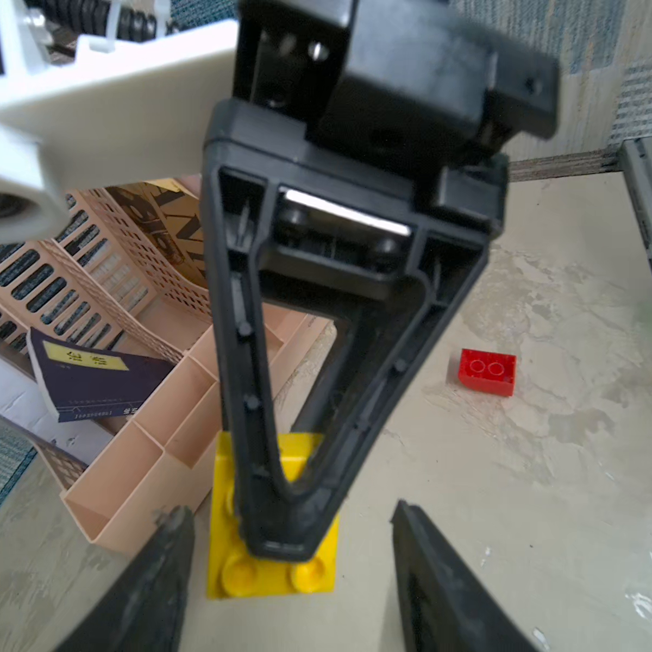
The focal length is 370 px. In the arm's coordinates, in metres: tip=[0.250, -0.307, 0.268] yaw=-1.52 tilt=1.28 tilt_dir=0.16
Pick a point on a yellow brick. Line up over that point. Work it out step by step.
Yellow brick: at (227, 585)
Spot straight below the gripper: (421, 641)
Gap right in the picture ≈ -0.015 m
Gap up in the picture ≈ -0.013 m (measured in the arm's xy plane; from this camera angle, the point appears above the landing spot)
Picture right, in the arm's axes = (cos(yaw), sin(yaw)) = (cos(-1.52), sin(-1.52)) = (0.051, -0.999)
Picture up, in the arm's axes = (-sin(yaw), cos(yaw)) = (0.999, 0.051)
Move = gap right × picture right + gap up × picture up = -0.015 × (0.051, -0.999) + (-0.013) × (0.999, 0.051) = (-0.014, 0.014) m
Target = tip + move = (0.250, -0.307) + (-0.014, 0.014) = (0.236, -0.293) m
Length of the move = √((-0.014)² + 0.014²) = 0.01980 m
Lined up before the move (within 0.02 m)? 0.01980 < 0.02, so yes
